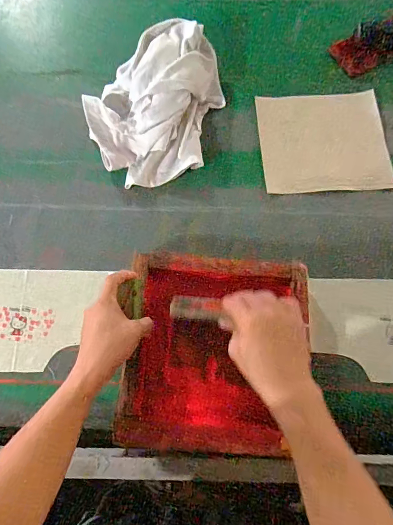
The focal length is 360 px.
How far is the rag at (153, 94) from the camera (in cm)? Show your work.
Edges: (154, 24), (154, 187)
True span ≈ 28.0 cm
Apparent span = 187 - 24 = 163 px
Distance from the camera = focal length * true span / apparent span = 360 * 28.0 / 163 = 61.8 cm
